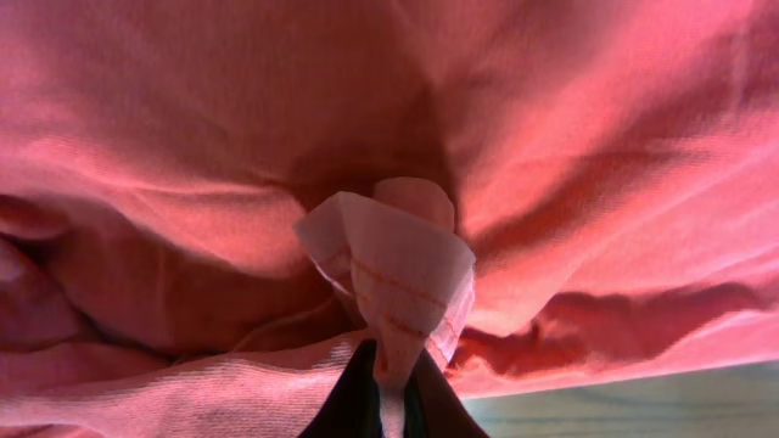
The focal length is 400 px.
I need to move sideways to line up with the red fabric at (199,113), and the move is 0.05 metres left.
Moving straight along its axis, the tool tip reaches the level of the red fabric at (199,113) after 0.04 metres.
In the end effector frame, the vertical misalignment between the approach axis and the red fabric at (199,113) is 0.05 metres up.
